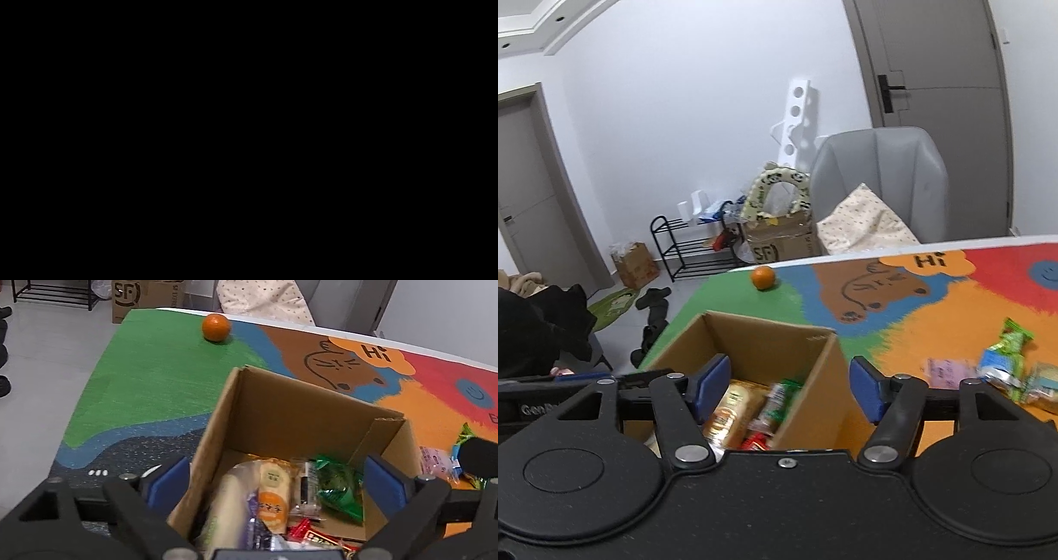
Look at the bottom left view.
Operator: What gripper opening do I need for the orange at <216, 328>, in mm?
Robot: around 43 mm
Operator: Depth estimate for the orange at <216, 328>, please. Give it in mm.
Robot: around 469 mm
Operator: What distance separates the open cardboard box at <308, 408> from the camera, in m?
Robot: around 0.282 m
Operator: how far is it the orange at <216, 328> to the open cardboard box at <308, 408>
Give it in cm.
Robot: around 24.0 cm
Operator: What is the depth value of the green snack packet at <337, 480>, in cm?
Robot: around 28.8 cm
